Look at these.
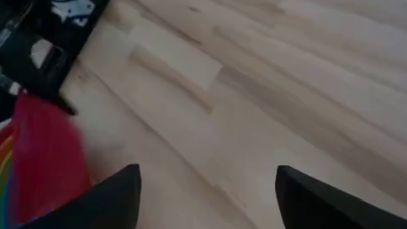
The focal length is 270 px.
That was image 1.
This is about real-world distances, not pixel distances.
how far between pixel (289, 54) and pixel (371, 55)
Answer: 3.3 inches
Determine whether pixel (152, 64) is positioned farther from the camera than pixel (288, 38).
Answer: Yes
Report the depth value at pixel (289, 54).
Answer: 13.4 inches
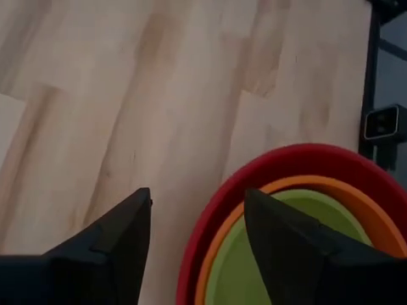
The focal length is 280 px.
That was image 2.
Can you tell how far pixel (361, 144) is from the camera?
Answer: 16.7 inches
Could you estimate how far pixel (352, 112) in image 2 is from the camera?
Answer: 17.1 inches
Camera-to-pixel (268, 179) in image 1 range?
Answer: 12.5 inches
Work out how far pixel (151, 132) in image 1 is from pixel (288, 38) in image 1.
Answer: 9.1 inches
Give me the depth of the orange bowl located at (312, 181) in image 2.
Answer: 10.2 inches
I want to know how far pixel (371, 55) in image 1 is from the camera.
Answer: 11.7 inches
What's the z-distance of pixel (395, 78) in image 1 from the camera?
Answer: 11.2 inches
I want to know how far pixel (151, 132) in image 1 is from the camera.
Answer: 16.4 inches
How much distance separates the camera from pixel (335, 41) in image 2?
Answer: 17.7 inches
